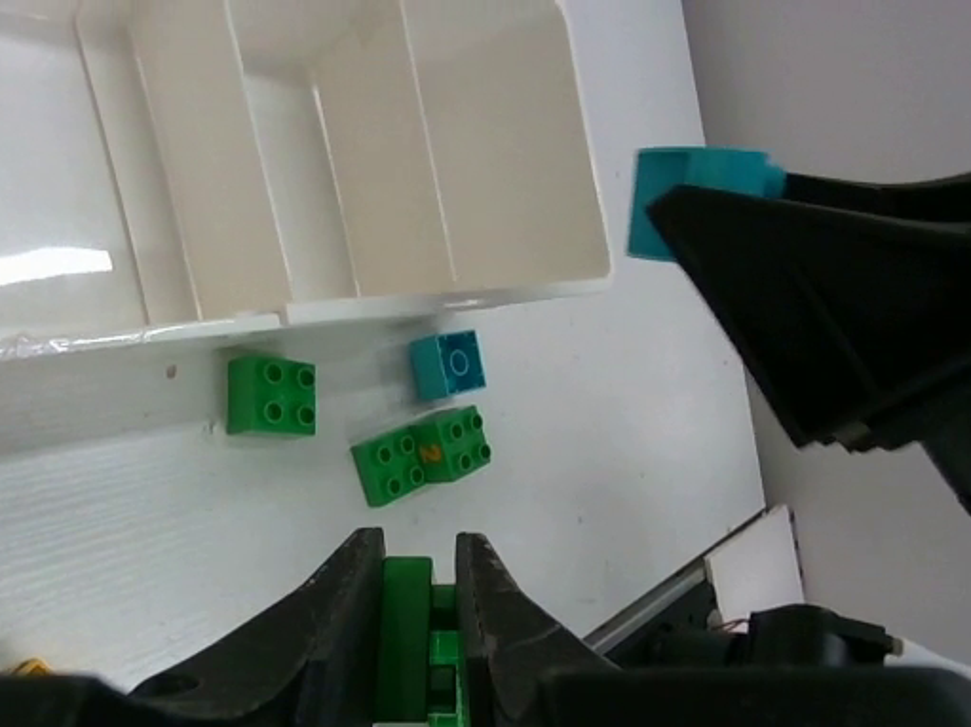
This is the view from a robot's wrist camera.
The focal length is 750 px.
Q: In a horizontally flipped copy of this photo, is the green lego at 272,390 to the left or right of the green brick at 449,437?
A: right
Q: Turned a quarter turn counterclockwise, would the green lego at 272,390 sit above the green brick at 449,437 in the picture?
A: no
